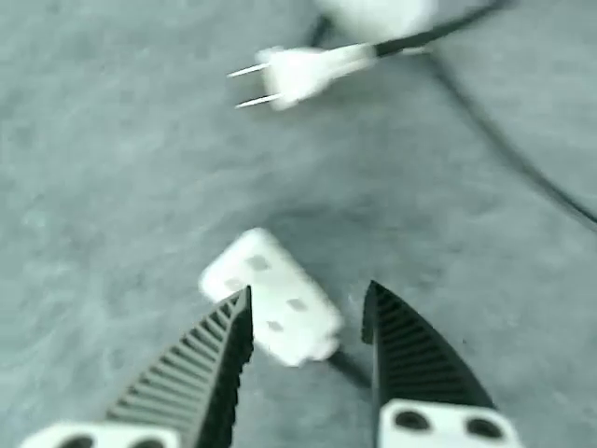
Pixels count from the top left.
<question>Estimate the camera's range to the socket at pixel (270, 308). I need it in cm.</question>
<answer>approximately 16.0 cm</answer>
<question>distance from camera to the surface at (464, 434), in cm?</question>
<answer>approximately 7.1 cm</answer>
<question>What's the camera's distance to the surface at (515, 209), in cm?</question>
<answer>approximately 18.7 cm</answer>
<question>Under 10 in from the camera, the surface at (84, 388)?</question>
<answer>yes</answer>
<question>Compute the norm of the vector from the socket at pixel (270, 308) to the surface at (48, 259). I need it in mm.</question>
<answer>approximately 92 mm</answer>
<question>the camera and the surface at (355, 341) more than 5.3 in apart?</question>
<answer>yes</answer>
